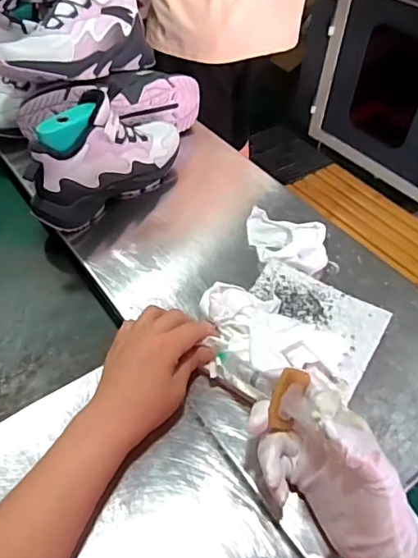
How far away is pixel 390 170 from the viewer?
5.883 ft

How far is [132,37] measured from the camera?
0.717 meters

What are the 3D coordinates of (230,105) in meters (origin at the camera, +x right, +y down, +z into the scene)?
(0.046, -0.410, 1.166)

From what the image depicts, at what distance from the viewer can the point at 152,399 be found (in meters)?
0.430

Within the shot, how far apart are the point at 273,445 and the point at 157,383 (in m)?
0.100

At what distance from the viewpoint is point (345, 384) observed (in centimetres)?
49.7

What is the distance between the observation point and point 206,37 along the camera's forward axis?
3.152 feet

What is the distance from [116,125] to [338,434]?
41.0 centimetres

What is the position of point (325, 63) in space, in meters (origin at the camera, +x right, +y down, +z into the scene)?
(0.396, -0.754, 1.749)

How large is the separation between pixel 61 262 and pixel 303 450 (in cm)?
35.9

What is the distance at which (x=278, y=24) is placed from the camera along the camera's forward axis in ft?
3.295

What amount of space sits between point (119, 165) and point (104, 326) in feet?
0.635

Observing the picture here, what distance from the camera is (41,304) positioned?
583 mm

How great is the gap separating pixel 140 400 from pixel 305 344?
0.547 feet

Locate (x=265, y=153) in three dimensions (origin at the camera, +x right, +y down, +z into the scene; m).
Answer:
(0.205, -0.487, 1.929)

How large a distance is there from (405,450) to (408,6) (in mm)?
1394

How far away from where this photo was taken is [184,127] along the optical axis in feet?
2.495

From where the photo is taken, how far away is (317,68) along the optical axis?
178.4 cm
